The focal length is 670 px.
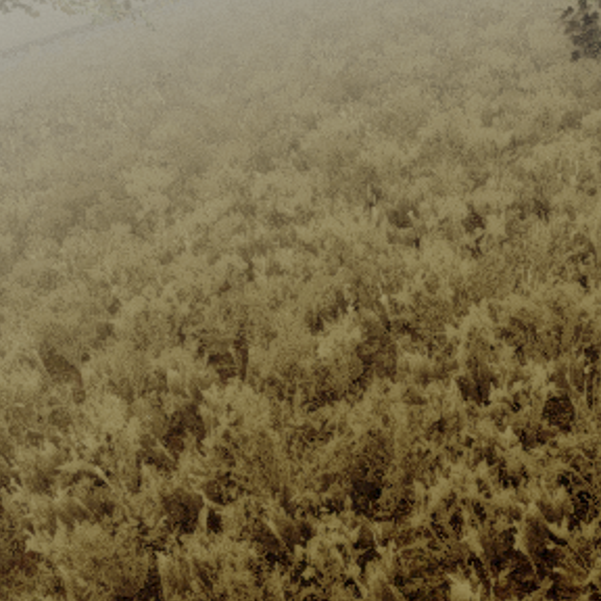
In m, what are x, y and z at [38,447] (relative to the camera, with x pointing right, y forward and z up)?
(-1.90, 4.78, -1.07)

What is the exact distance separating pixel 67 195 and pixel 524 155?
5.93 metres

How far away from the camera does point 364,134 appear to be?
9331 mm

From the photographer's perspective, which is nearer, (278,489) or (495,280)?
(278,489)

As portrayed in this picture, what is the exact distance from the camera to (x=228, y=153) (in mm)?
8729

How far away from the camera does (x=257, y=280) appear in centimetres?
613

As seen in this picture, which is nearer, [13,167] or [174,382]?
[174,382]

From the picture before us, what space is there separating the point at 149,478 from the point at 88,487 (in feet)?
1.78

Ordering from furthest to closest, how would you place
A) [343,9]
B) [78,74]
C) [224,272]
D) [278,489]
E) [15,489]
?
[78,74] → [343,9] → [224,272] → [15,489] → [278,489]

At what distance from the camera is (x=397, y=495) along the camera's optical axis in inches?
154

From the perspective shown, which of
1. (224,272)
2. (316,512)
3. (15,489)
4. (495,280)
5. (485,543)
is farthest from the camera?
(224,272)

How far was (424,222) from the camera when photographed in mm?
6450

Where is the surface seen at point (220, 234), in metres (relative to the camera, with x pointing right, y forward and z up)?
(-0.88, 7.34, 0.70)

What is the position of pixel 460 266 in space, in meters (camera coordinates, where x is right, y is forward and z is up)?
(1.14, 4.80, 0.24)

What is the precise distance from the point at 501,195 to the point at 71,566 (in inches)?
197

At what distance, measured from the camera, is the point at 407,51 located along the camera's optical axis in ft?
42.1

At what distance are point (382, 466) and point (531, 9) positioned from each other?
12877mm

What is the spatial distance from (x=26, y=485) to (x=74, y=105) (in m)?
11.1

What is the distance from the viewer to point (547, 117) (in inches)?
324

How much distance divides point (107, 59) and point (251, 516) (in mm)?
21837

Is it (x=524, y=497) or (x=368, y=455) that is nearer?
(x=524, y=497)

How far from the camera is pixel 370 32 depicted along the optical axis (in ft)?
50.9

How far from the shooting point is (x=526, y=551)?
10.3 feet
